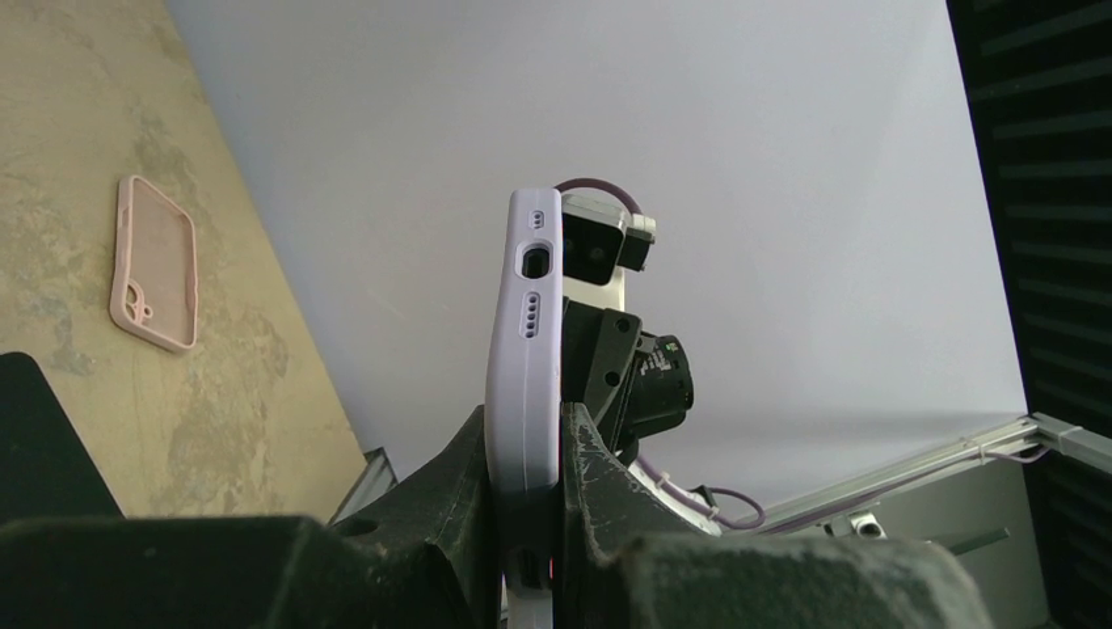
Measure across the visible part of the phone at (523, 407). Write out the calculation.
Real size ≈ 1.3 cm
Edges: (485, 406), (559, 408)
Size in pixels = √((559 - 485)² + (408 - 406)²) = 74 px
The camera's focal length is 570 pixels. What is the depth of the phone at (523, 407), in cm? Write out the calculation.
Distance from the camera = focal length · real size / size in pixels = 570 · 1.3 / 74 = 10.0 cm
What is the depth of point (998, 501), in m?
2.564
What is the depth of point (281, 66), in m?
0.701
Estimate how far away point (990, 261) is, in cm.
77.6
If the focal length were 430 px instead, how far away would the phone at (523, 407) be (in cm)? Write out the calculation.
Distance from the camera = focal length · real size / size in pixels = 430 · 1.3 / 74 = 7.6 cm
